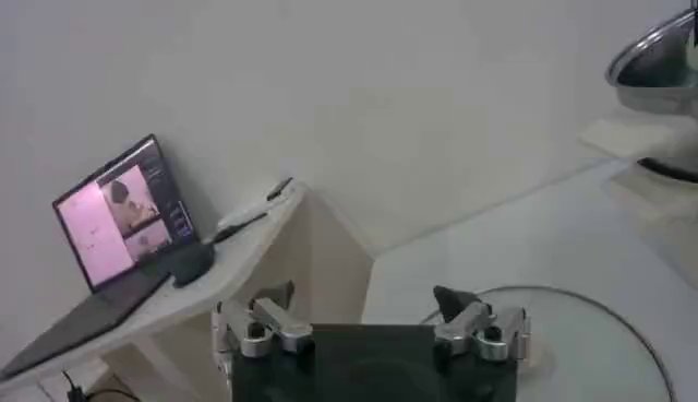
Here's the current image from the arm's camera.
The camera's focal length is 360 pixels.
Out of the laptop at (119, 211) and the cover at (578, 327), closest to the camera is the cover.
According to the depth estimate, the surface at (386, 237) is 74.5 centimeters from the camera.
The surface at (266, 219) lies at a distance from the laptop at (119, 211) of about 40.0 centimeters.
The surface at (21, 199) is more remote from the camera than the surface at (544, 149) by 26.5 centimeters.
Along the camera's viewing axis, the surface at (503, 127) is 62.1 centimeters out.
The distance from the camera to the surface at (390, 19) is 58.8 centimeters.
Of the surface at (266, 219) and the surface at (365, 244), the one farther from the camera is the surface at (365, 244).
